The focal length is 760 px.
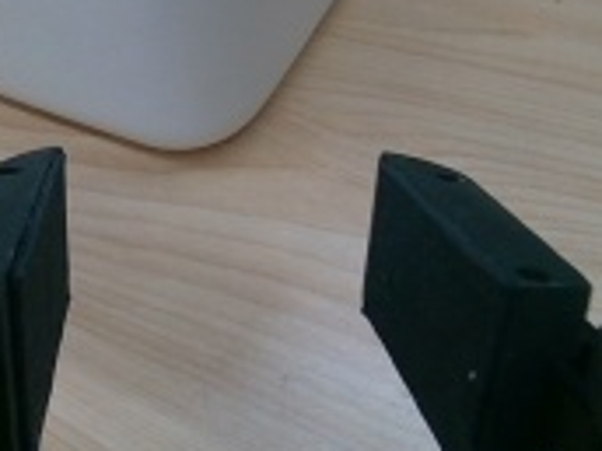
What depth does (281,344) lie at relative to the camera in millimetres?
228

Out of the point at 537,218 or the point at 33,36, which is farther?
the point at 537,218

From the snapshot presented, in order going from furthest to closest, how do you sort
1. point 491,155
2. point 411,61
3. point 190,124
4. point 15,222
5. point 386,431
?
point 411,61
point 491,155
point 190,124
point 386,431
point 15,222

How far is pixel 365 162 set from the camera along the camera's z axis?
26.7 centimetres

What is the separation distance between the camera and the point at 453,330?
88 millimetres

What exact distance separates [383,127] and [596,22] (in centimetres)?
9.6

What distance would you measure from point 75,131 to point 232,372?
0.113m

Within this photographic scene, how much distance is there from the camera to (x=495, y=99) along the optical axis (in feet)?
0.932

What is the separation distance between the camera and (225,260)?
0.800 ft

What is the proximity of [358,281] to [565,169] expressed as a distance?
0.080 meters

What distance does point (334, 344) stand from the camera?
228 mm

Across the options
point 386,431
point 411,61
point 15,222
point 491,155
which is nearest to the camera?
point 15,222

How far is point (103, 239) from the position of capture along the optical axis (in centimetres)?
24.7

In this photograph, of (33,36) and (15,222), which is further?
(33,36)

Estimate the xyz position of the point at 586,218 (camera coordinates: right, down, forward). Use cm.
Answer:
(8.6, -0.3, 25.6)

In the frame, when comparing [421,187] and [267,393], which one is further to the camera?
[267,393]

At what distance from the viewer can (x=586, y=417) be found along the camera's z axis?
78 mm

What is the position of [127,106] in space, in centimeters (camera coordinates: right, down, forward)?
(-5.6, -3.9, 24.1)

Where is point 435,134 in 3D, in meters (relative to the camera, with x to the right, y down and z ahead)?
(0.045, -0.032, 0.274)

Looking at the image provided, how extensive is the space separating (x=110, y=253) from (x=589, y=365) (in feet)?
0.620

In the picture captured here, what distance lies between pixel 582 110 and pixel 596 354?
0.222 metres

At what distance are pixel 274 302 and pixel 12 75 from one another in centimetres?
12.2

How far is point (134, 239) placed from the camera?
0.248 metres
